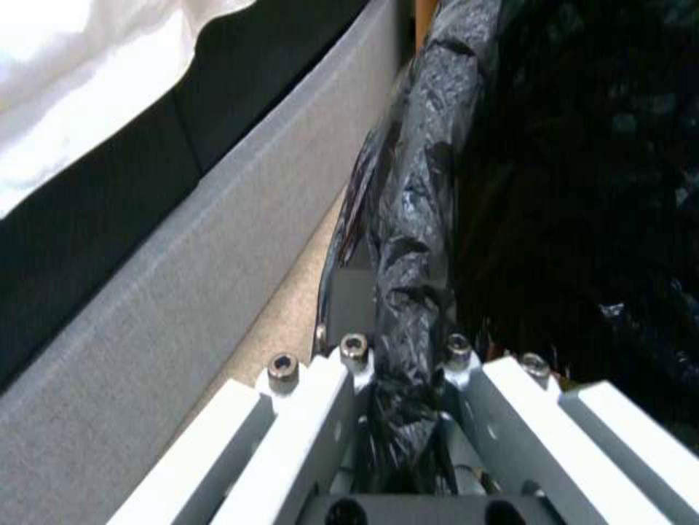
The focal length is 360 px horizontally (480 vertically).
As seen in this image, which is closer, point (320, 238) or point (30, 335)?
point (30, 335)

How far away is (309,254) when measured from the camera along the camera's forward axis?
25.29 inches

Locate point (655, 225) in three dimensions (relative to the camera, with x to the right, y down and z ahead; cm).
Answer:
(16.2, -1.5, 18.9)

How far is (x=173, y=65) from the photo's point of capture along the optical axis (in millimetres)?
320

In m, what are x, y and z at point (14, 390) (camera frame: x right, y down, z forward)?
(-0.289, 0.082, 0.300)

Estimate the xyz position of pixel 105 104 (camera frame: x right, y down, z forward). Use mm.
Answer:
(-196, -94, 280)

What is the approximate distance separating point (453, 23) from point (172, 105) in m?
0.382

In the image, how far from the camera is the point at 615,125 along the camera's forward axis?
0.588 feet

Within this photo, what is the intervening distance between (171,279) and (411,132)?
0.379 meters

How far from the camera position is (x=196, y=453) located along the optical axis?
2.72 inches

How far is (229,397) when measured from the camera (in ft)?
0.267

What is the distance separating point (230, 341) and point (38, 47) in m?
0.344

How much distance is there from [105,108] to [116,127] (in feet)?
0.046

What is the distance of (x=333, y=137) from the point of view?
0.682 m

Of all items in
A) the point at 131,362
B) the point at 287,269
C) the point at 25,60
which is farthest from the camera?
the point at 287,269

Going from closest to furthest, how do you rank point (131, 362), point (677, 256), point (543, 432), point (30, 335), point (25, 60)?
point (543, 432) → point (677, 256) → point (25, 60) → point (30, 335) → point (131, 362)

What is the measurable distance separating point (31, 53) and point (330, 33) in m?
0.563

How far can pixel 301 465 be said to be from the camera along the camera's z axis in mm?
67

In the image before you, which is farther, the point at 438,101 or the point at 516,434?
the point at 438,101

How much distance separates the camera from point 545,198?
0.206 m

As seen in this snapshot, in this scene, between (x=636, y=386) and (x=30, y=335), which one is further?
(x=30, y=335)

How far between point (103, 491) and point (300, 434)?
43.5 cm

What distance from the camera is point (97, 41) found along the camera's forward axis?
0.259 meters
